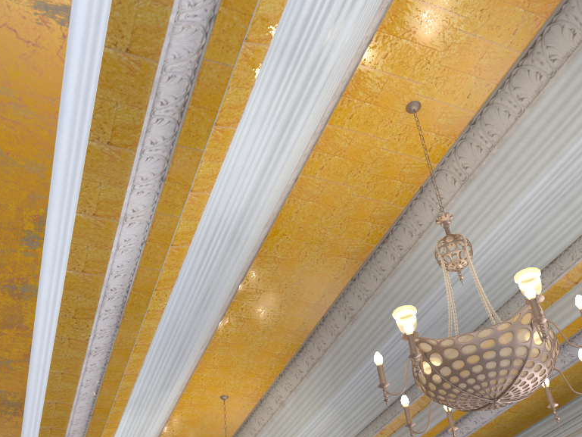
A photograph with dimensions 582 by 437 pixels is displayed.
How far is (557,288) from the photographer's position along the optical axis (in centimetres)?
447

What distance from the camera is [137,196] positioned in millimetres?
3105

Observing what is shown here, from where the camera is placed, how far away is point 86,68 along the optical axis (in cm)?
200

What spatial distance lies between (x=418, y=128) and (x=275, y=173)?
1096 mm

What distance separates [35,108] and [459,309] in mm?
3875

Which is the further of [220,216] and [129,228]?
[220,216]

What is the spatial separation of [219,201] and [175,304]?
109cm

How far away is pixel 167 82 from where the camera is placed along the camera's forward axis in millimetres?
2687

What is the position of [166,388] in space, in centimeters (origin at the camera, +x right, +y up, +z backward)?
(-114, -152, -571)

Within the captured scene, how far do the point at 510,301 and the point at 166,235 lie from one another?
8.84 ft

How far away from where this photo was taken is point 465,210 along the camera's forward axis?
4.61 meters

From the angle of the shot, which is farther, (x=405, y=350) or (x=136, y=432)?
(x=136, y=432)

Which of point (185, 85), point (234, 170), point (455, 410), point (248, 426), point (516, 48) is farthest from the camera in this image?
point (248, 426)

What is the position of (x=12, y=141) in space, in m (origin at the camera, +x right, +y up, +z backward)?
(-0.85, 0.23, -2.07)

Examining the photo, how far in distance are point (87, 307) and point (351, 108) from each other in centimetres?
202

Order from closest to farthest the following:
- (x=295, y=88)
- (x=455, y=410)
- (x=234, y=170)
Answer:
(x=295, y=88)
(x=234, y=170)
(x=455, y=410)

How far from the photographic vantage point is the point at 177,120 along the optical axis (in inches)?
113

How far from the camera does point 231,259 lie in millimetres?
4469

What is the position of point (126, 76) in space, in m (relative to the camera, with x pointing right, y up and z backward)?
(-0.62, 0.52, -2.61)

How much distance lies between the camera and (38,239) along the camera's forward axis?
2.39 metres

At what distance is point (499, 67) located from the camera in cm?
418

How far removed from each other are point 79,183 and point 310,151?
2.30 m

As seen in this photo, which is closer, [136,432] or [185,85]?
[185,85]
